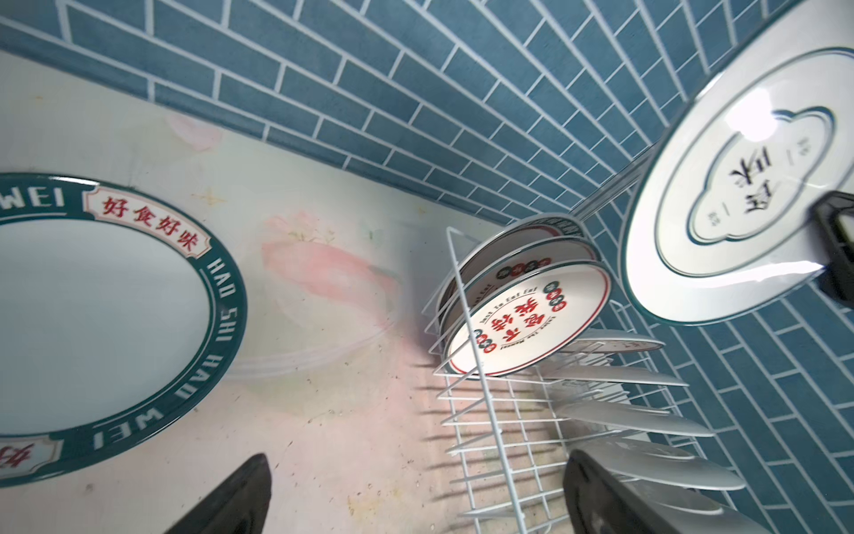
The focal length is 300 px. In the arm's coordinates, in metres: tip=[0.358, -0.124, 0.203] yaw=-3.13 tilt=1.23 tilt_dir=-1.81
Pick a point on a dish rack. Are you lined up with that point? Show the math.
Dish rack: pixel (529, 438)
Where the gripper would land, going straight down: (260, 518)
Offset right in the image ≈ 0.329 m
Offset up in the image ≈ 0.093 m
Image right, in the arm's axes = (cos(yaw), sin(yaw)) = (cos(-3.13), sin(-3.13)) = (-1.000, -0.012)
Image up, in the arm's axes = (-sin(yaw), cos(yaw)) = (0.012, -1.000)
Move = offset right * image right + offset up * image up = 0.329 * (-1.000, -0.012) + 0.093 * (0.012, -1.000) = (-0.328, -0.097) m
New position = tip + move = (0.358, -0.124) + (-0.328, -0.097) = (0.030, -0.221) m
Distance to move = sqrt((-0.328)^2 + (-0.097)^2) = 0.342 m
Lined up (within 0.02 m)? 0.342 >= 0.02, so no
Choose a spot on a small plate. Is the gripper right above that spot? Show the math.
Small plate: pixel (532, 317)
Where the gripper would land, going straight down: (260, 518)
Offset right in the image ≈ 0.216 m
Offset up in the image ≈ 0.174 m
Image right, in the arm's axes = (cos(yaw), sin(yaw)) = (cos(-3.13), sin(-3.13)) = (-1.000, -0.012)
Image up, in the arm's axes = (-sin(yaw), cos(yaw)) = (0.012, -1.000)
Move = offset right * image right + offset up * image up = 0.216 * (-1.000, -0.012) + 0.174 * (0.012, -1.000) = (-0.214, -0.177) m
New position = tip + move = (0.358, -0.124) + (-0.214, -0.177) = (0.144, -0.301) m
Distance to move = sqrt((-0.214)^2 + (-0.177)^2) = 0.278 m
Lined up (within 0.02 m)? 0.278 >= 0.02, so no
